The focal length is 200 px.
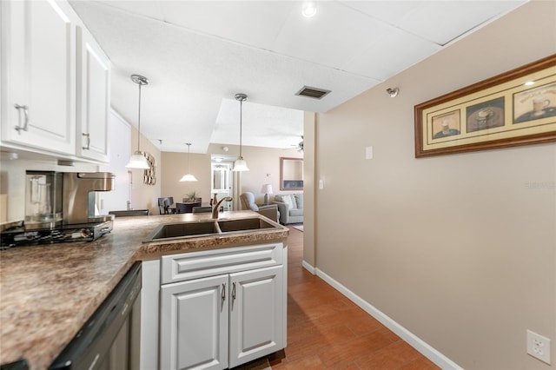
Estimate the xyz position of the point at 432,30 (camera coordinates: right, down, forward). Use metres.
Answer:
(0.97, -0.97, 1.25)

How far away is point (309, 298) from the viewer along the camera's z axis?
89.4 inches

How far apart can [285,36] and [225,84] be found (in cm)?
84

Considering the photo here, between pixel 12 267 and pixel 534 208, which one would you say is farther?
pixel 534 208

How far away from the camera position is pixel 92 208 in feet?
4.50

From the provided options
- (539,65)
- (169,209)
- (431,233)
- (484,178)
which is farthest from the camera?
(169,209)

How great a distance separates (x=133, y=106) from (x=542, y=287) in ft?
12.7

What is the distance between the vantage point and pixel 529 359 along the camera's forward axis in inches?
42.1

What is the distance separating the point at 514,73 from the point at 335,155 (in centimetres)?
155

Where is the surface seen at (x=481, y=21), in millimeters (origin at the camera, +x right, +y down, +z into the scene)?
(1217, -978, 1188)

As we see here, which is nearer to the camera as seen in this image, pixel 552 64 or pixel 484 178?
pixel 552 64

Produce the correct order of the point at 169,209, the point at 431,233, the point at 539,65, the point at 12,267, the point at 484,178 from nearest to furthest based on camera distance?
the point at 12,267, the point at 539,65, the point at 484,178, the point at 431,233, the point at 169,209

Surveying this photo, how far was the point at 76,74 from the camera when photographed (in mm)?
1146

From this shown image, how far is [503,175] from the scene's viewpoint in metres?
1.15

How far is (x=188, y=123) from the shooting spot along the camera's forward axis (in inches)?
131

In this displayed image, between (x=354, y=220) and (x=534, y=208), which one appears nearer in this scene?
(x=534, y=208)

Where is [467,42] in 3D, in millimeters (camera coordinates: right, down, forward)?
(1236, -925, 1295)

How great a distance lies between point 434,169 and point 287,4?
1.47m

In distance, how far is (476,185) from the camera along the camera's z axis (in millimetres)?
1265

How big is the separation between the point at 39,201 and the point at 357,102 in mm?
2718

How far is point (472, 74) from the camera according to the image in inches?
50.4

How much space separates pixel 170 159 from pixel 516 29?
23.3 ft

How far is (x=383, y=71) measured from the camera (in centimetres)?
170
